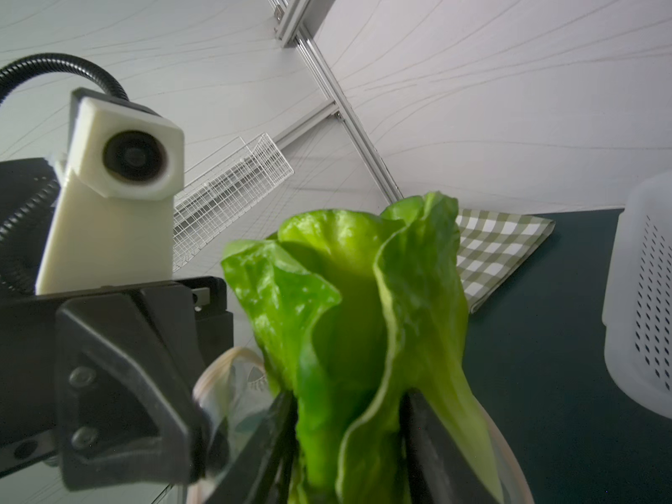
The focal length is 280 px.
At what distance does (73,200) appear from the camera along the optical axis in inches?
4.66

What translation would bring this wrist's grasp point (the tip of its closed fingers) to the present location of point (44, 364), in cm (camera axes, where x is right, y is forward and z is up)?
(-11.3, 1.5, 0.9)

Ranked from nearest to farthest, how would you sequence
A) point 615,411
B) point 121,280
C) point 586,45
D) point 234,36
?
point 121,280 < point 615,411 < point 586,45 < point 234,36

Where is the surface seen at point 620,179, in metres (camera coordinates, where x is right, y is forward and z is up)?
(0.447, 0.424, 0.107)

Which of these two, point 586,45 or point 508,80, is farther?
point 508,80

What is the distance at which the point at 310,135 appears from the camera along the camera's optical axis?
0.713 m

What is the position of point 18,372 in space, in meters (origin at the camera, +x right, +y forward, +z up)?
(-0.115, 0.108, -0.041)

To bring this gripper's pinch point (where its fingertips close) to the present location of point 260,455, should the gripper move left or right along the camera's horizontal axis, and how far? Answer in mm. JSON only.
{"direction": "left", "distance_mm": 21}

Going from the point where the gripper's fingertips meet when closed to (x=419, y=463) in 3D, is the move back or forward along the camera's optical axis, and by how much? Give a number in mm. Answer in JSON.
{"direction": "back", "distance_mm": 31}

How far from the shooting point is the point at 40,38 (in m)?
0.497

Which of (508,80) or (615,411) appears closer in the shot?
(615,411)

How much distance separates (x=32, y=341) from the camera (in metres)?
0.109

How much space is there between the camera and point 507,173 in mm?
546

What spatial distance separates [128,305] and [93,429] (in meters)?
0.043

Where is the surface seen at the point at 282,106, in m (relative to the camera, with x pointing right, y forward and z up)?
(-0.126, 0.677, 0.325)

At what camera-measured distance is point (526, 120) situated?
1.508ft

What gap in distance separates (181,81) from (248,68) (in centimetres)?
14.3

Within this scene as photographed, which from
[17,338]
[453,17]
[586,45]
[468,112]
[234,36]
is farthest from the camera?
[234,36]

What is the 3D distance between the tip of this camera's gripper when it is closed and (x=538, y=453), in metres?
0.302

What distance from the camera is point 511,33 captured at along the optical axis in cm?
39.0

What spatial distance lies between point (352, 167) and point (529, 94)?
0.432 meters

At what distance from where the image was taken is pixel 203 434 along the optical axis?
8.7 cm

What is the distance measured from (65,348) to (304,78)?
0.732 metres

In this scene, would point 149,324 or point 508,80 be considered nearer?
point 149,324

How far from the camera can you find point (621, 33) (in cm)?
31.8

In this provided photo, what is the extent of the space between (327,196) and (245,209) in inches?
8.74

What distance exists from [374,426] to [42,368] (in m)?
0.126
